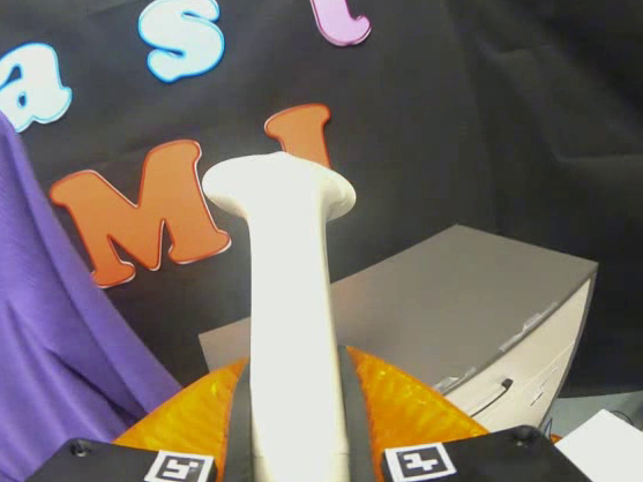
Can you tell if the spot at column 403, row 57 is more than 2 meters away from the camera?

No.

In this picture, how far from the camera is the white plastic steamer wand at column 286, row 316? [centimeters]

12.9 centimeters.

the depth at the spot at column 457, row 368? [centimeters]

39.3 centimeters.

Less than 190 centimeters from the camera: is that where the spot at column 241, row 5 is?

Yes.

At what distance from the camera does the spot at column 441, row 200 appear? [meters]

1.138 meters.

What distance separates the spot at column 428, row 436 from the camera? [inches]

3.2 inches.

